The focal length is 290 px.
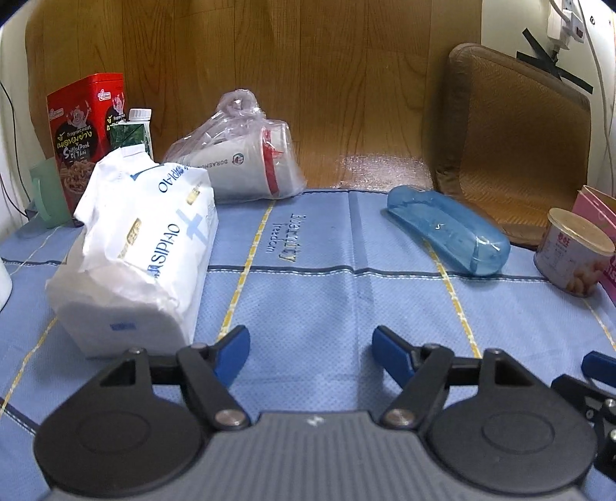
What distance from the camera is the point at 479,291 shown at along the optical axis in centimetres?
19.2

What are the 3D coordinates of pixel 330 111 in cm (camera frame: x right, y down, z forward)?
(2.2, -20.7, 34.9)

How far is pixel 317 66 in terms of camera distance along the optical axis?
0.311 meters

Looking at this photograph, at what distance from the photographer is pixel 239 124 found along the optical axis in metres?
0.298

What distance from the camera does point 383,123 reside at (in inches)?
14.07

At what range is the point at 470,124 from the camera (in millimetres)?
320

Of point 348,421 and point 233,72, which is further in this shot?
point 233,72

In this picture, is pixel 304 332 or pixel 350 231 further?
pixel 350 231

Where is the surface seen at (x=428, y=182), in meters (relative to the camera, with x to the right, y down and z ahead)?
(0.161, -0.116, 0.371)

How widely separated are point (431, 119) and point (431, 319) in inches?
12.31

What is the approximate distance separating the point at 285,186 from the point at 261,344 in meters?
0.196

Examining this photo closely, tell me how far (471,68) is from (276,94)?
27.2 cm

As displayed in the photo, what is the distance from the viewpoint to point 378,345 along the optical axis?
13.7cm

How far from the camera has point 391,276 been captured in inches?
8.12

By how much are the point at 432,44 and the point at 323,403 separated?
0.429m

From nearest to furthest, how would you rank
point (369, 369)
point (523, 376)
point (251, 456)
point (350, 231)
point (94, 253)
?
point (251, 456) → point (523, 376) → point (94, 253) → point (369, 369) → point (350, 231)

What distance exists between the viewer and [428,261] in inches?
8.79

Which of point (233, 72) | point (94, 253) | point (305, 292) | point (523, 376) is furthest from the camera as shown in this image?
point (233, 72)

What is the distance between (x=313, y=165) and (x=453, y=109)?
0.705ft

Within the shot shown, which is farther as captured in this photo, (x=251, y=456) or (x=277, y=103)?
(x=277, y=103)

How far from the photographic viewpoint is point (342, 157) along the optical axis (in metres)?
0.380

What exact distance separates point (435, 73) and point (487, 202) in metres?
0.195

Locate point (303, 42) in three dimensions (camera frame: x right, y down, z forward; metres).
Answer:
(-0.014, -0.286, 0.288)
